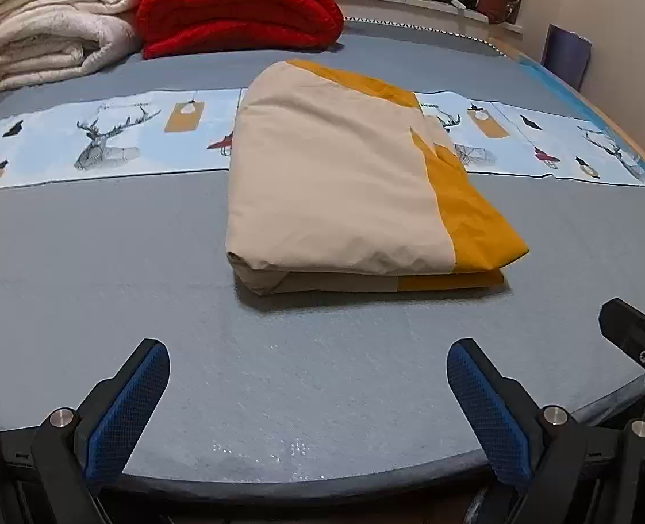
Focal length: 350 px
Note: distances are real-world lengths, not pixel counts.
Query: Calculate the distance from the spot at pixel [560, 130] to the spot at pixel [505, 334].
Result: 70 centimetres
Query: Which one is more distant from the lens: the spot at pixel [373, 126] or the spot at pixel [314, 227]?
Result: the spot at pixel [373, 126]
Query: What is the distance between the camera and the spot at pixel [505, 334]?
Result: 32 centimetres
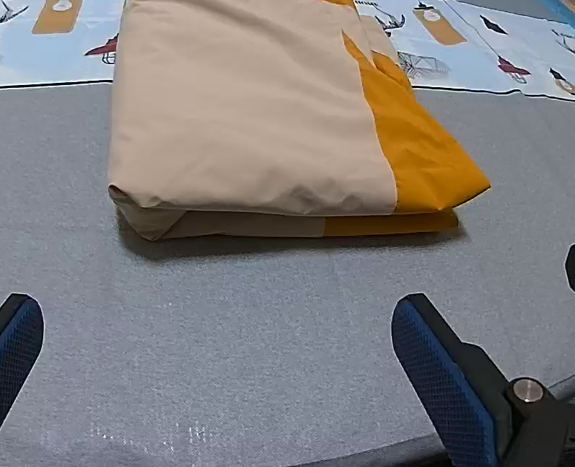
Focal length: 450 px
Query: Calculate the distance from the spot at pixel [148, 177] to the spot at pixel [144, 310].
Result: 9 centimetres
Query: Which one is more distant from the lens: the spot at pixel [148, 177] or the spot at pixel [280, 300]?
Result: the spot at pixel [280, 300]
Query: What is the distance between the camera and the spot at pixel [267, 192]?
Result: 29 centimetres
